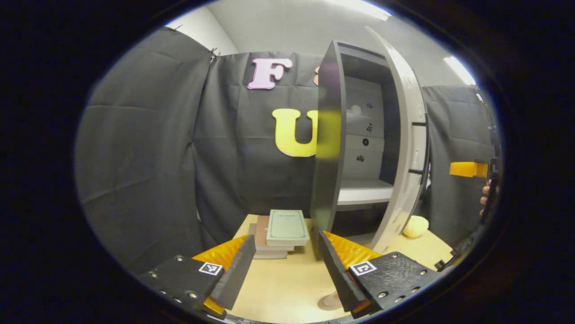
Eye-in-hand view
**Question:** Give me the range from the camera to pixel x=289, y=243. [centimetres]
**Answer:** 51.1 centimetres

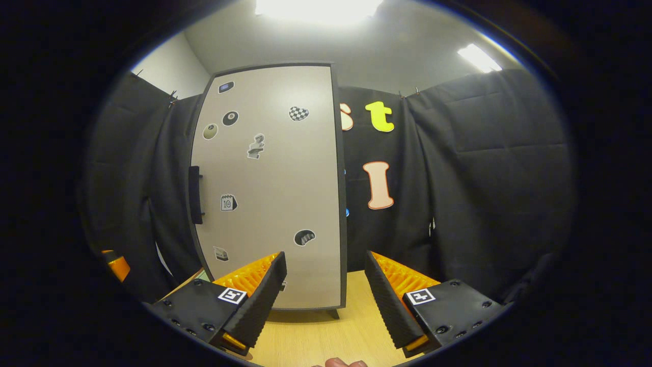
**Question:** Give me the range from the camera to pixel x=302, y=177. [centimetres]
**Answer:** 35.4 centimetres

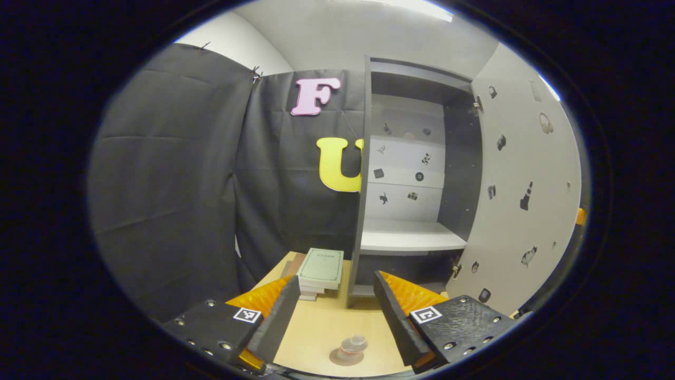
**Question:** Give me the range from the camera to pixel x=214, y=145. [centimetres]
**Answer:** 72.8 centimetres

